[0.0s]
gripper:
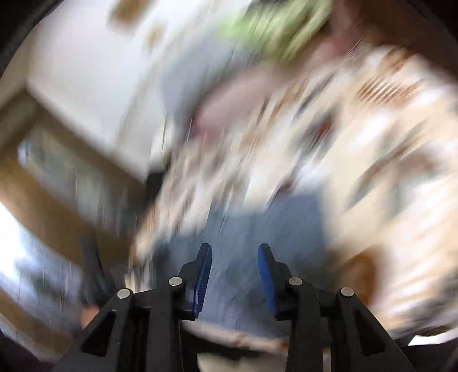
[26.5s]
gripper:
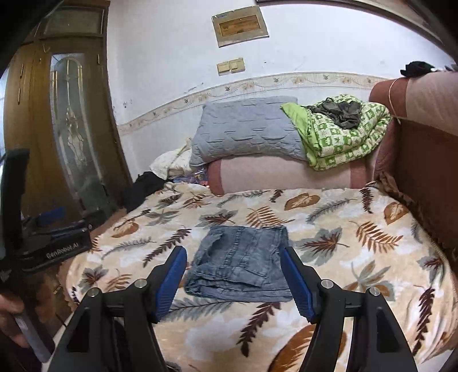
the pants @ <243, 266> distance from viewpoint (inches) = 13.8
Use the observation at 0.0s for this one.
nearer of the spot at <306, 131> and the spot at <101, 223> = spot at <306, 131>
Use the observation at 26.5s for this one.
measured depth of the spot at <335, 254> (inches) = 14.9
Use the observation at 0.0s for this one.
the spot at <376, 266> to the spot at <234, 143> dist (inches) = 23.5
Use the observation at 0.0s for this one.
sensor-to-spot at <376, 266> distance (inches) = 5.0
